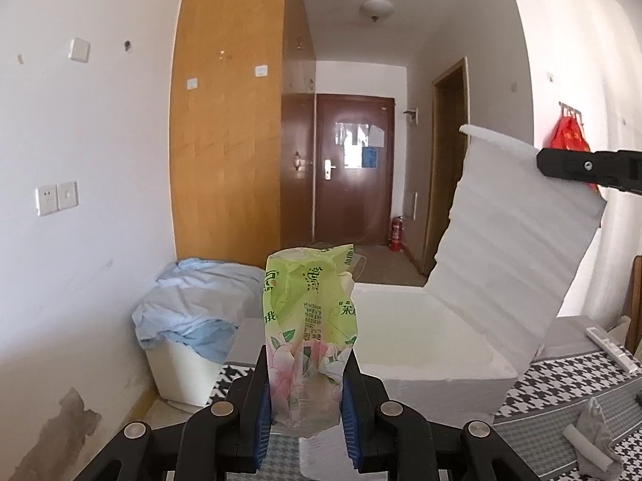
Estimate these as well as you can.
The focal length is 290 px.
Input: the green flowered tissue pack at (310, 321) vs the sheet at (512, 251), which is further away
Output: The sheet
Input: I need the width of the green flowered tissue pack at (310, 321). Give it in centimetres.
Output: Approx. 3 centimetres
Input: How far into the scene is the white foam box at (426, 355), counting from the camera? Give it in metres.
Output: Approx. 0.34 metres
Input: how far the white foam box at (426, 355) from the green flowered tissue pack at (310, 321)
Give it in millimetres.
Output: Approx. 286 millimetres
